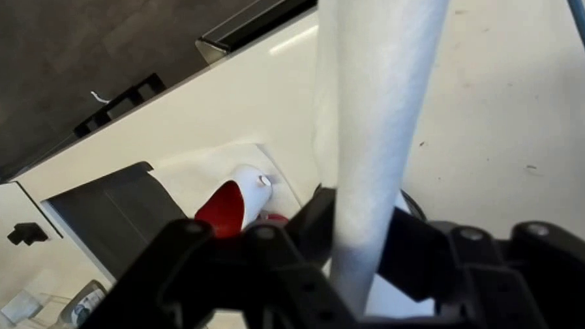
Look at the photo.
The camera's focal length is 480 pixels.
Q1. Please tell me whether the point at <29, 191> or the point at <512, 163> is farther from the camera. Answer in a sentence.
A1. For the point at <29, 191> versus the point at <512, 163>, the deeper object is the point at <29, 191>.

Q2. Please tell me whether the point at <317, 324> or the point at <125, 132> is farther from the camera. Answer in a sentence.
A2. For the point at <317, 324> versus the point at <125, 132>, the deeper object is the point at <125, 132>.

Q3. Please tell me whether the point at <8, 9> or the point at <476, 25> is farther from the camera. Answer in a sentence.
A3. For the point at <8, 9> versus the point at <476, 25>, the deeper object is the point at <8, 9>.

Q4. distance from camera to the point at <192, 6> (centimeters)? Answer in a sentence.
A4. The distance between the lens and the point at <192, 6> is 165.1 centimetres.

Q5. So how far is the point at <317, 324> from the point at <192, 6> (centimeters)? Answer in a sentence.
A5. The real-world distance between the point at <317, 324> and the point at <192, 6> is approximately 170.9 centimetres.

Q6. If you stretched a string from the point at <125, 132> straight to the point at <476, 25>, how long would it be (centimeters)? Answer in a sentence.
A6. The distance of the point at <125, 132> from the point at <476, 25> is about 60.0 centimetres.

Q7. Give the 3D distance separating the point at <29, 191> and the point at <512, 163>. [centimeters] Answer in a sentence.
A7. The point at <29, 191> and the point at <512, 163> are 115.1 centimetres apart.

